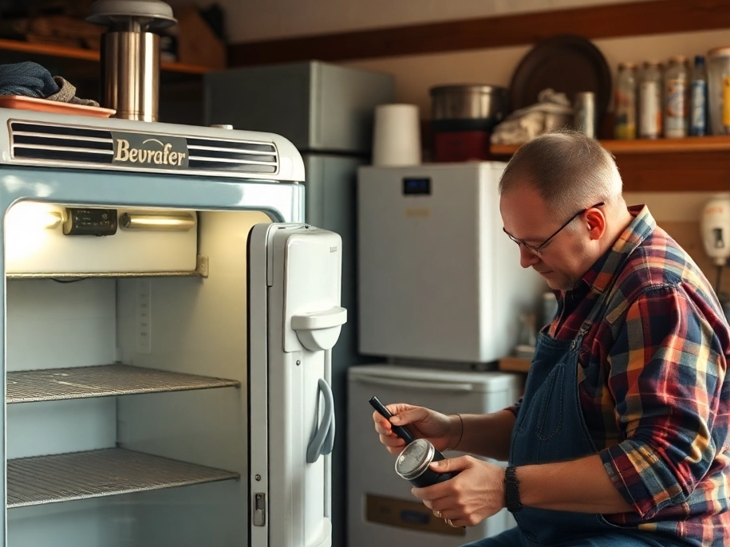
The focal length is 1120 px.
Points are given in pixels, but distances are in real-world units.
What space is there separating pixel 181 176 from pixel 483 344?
5.76 ft

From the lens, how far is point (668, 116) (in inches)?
147

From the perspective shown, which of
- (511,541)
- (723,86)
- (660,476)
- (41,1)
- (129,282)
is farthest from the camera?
(41,1)

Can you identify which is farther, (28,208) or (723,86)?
(723,86)

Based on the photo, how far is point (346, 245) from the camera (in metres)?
4.25

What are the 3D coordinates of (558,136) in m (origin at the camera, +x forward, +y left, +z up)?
(2.07, -0.36, 0.25)

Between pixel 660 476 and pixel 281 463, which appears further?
pixel 281 463

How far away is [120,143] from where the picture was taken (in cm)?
225

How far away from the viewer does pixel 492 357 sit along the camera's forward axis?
3916 mm

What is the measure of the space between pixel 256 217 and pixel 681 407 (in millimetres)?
1237

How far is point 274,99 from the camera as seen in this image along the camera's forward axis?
4255 millimetres

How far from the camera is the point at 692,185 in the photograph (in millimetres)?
3920

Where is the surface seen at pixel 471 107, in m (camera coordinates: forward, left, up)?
(4.15, -0.40, 0.62)

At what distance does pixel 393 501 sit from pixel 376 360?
1.97ft

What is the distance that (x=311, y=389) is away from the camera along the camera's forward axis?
2452 millimetres

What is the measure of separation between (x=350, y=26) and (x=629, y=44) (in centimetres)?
129

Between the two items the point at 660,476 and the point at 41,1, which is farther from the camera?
the point at 41,1

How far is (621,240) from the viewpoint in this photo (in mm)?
2056

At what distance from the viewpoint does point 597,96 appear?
410 centimetres

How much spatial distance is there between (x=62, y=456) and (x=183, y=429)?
0.31 metres

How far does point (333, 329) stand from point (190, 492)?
2.19 ft

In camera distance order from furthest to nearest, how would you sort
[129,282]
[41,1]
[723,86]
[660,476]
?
1. [41,1]
2. [723,86]
3. [129,282]
4. [660,476]

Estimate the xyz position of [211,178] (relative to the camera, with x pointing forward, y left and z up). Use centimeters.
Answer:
(244, 34, 21)
